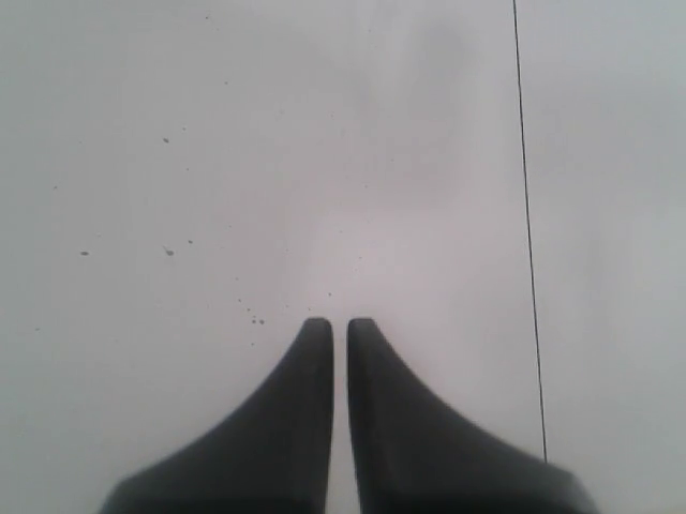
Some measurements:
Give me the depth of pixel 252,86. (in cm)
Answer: 55.4 centimetres.
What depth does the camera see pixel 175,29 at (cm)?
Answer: 53.5 centimetres.
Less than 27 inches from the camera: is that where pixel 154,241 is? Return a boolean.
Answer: True
